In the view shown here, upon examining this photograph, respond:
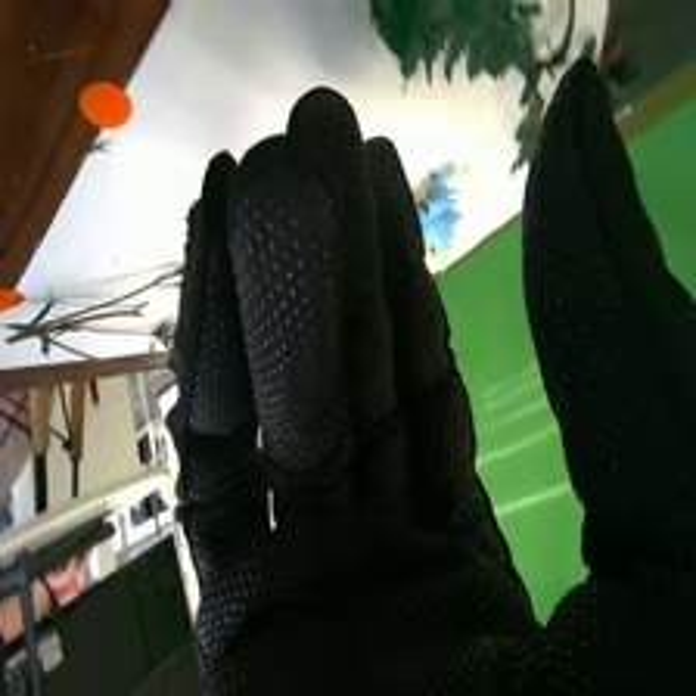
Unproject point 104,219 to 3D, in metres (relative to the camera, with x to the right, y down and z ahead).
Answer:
(-0.101, -0.029, 0.142)

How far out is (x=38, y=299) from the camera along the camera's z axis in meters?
0.165

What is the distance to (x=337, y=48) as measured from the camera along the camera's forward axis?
13.0cm

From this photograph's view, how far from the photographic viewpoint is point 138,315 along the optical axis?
21.2 centimetres

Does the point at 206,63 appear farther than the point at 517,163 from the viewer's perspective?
No

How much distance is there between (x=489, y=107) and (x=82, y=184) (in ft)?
0.675

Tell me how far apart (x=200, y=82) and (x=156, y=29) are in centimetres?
1.8

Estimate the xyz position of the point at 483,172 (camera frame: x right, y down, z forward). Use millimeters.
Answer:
(108, -80, 287)

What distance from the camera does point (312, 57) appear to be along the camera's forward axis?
0.128 metres

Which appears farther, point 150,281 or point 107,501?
point 107,501

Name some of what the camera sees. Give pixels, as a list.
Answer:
- blue flower (439, 203)

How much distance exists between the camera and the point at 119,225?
148mm

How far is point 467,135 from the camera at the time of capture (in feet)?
0.743

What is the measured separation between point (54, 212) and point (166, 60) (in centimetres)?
6.4

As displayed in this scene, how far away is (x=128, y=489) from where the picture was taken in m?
0.806

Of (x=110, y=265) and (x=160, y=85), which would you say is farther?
(x=110, y=265)

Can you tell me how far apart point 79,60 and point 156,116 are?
23 millimetres

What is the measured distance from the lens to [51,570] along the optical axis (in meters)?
0.691
